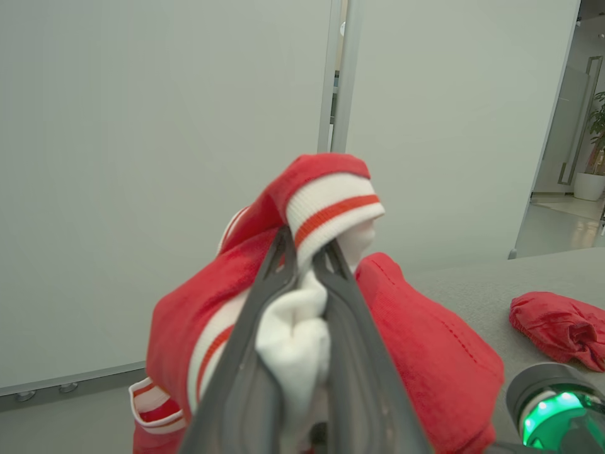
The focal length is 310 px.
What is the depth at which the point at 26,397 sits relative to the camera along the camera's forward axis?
2.226ft

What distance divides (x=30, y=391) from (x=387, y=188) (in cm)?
103.6

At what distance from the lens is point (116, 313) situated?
0.67m

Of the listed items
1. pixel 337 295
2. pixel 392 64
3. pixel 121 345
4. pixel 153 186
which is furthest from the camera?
pixel 392 64

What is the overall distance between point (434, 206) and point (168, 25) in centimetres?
89.9

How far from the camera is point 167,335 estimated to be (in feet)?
0.32

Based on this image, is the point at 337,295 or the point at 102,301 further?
the point at 102,301

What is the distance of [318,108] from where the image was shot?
747mm

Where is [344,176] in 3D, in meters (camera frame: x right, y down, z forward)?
(0.013, -0.015, 0.093)

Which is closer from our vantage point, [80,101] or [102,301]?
[80,101]

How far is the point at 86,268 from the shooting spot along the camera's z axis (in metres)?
0.62

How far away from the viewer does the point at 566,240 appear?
9.340ft

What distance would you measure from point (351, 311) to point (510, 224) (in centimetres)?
148.4

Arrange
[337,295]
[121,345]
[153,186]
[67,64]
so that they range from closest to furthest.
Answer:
[337,295]
[67,64]
[153,186]
[121,345]

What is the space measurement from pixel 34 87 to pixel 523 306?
871 millimetres

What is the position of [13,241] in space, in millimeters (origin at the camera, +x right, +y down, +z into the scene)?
(-534, 28, 544)

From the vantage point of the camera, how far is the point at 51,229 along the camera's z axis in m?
0.57

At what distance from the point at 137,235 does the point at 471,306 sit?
0.67 metres

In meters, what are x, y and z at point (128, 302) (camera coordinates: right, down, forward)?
(-0.383, 0.168, 0.677)

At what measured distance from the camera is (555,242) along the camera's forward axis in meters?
2.79

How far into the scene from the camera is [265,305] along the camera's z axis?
0.07 metres

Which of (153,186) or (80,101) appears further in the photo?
(153,186)

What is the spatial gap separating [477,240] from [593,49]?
450.2 centimetres
